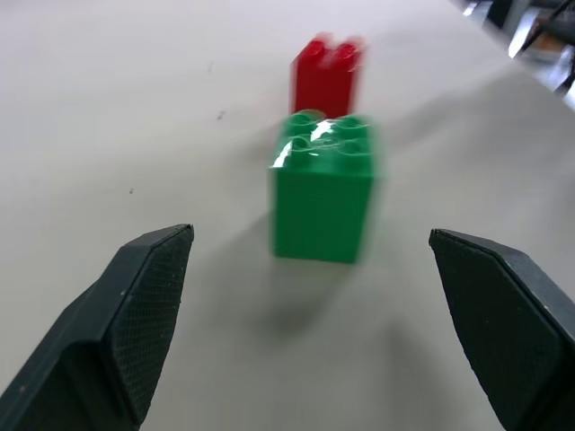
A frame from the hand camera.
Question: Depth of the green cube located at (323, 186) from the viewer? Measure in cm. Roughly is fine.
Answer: 11 centimeters

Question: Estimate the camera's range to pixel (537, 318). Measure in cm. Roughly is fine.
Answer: 6 centimeters

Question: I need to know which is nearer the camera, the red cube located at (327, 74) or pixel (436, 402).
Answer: pixel (436, 402)

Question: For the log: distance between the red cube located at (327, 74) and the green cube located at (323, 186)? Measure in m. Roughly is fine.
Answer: 0.09 meters

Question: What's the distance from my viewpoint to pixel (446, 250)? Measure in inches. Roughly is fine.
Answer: 4 inches

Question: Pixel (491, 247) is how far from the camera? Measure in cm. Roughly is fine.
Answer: 8 centimeters

